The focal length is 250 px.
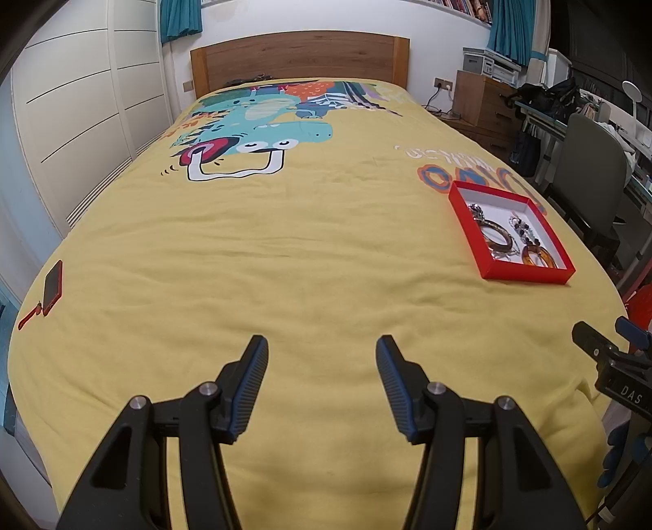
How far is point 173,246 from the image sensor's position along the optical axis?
341 mm

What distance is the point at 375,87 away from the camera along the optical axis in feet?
3.739

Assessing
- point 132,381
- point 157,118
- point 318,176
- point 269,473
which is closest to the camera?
point 269,473

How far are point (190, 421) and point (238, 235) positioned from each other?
32.0cm

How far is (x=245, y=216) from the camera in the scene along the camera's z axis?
14.80 inches

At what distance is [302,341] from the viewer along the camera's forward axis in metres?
0.246

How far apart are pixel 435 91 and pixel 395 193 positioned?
6.107 feet

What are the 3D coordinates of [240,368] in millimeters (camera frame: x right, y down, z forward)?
(-31, 36, 88)

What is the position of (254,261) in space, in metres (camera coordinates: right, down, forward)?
(-0.089, -0.018, 0.317)

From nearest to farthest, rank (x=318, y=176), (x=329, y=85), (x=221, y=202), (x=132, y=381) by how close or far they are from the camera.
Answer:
(x=132, y=381) → (x=221, y=202) → (x=318, y=176) → (x=329, y=85)

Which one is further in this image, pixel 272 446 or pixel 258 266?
pixel 258 266

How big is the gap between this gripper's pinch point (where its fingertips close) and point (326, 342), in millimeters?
117

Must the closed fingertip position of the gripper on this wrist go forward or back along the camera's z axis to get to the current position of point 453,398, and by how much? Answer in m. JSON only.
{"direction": "back", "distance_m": 0.062}

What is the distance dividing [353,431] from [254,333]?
0.140 m

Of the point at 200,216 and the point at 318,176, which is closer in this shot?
the point at 200,216

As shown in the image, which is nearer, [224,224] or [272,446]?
[272,446]

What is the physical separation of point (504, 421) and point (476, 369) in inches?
7.40

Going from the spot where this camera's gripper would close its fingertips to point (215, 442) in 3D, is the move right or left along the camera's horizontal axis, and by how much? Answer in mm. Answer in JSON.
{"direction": "left", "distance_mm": 31}

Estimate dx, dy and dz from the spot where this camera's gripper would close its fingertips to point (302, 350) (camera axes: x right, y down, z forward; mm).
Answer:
(-19, 39, 108)

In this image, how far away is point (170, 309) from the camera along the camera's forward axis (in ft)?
0.886

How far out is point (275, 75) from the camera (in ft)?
4.323

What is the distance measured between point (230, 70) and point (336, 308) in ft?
6.251

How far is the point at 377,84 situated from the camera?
1.175 meters

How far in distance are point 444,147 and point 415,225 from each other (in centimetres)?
46.8

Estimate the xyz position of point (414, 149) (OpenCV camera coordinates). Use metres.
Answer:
(0.244, -0.333, 0.575)

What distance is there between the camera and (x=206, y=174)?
49.2 cm

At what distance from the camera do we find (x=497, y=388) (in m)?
0.188
